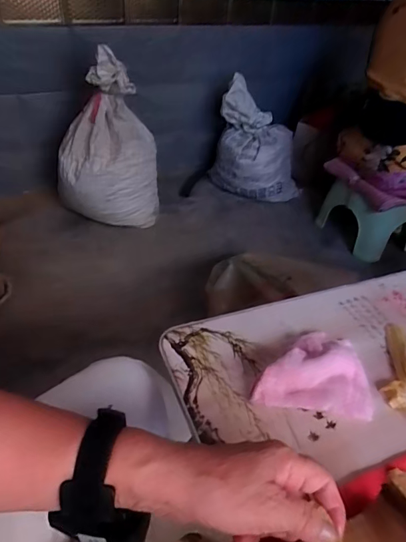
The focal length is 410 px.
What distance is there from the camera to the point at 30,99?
135.3cm

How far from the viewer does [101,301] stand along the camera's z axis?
120.5 cm

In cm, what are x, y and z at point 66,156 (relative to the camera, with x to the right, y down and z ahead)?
(-44.5, -37.1, 133.5)

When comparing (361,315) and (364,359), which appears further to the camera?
(361,315)

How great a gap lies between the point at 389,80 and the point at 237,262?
715 millimetres

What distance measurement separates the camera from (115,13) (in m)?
1.419

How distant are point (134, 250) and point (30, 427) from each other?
1150 millimetres

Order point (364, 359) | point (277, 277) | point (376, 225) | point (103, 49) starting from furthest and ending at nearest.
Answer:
point (376, 225) → point (103, 49) → point (277, 277) → point (364, 359)

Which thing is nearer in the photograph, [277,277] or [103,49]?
[277,277]

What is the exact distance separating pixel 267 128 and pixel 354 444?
1511 millimetres

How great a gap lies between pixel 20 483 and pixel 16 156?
1449 millimetres

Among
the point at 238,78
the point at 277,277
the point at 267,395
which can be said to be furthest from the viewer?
the point at 238,78

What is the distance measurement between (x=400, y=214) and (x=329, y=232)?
0.263 m

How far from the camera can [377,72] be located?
1253mm

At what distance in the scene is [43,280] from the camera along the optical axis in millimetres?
1221

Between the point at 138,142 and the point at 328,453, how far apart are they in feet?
3.971

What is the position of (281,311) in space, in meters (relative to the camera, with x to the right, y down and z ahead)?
(0.102, 0.053, 0.535)

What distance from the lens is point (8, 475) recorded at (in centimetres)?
25.4

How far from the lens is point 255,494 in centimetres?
25.4

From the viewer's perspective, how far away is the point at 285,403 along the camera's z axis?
0.419 meters

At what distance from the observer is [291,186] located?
1755 millimetres

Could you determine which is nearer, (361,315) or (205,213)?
(361,315)

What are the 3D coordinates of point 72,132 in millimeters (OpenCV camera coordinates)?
(-430, -456, 1349)
